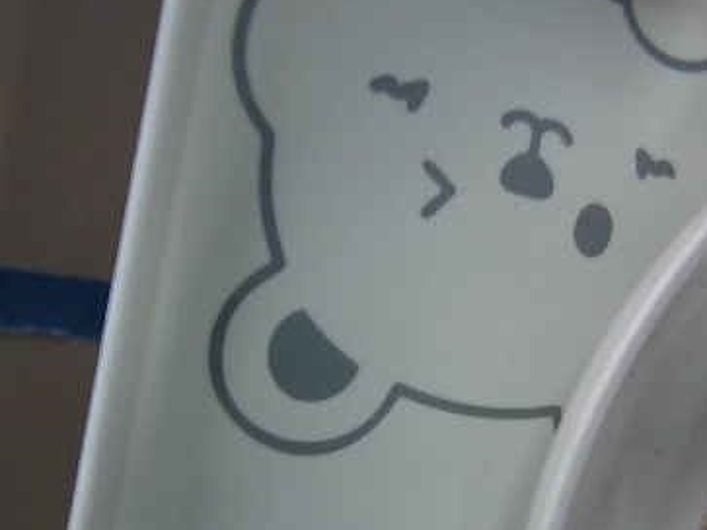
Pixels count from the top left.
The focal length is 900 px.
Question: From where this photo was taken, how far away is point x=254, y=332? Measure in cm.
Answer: 15.9

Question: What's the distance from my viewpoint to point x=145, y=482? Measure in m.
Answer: 0.153

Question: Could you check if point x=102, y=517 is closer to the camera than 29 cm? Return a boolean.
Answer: True

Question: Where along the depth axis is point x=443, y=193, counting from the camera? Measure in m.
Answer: 0.169

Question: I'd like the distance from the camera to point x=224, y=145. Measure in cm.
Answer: 15.5

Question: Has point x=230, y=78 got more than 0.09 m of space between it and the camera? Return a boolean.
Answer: True

